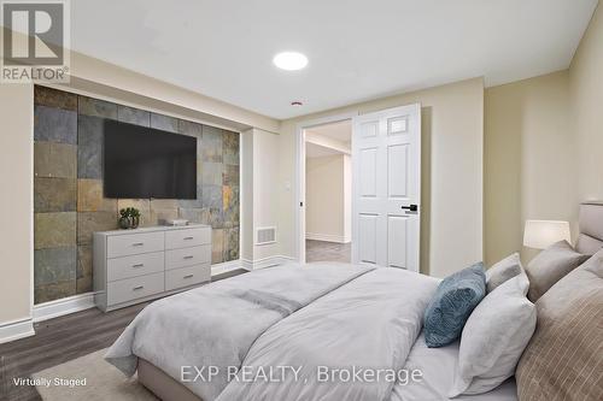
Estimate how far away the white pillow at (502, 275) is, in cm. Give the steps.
Edges: (486, 281), (520, 260)
Physical size ≈ 20.1 cm
Size in pixels = √((520 − 486)² + (281 − 260)²) = 40 px
Focal length ≈ 280 px
Depth = focal length × physical size / size in pixels = 280 × 20.1 / 40 = 140.7 cm
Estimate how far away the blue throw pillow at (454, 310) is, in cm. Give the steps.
Edges: (482, 262), (429, 347)
Physical size ≈ 43.1 cm
Size in pixels = √((482 − 429)² + (347 − 262)²) = 100 px
Depth = focal length × physical size / size in pixels = 280 × 43.1 / 100 = 120.7 cm
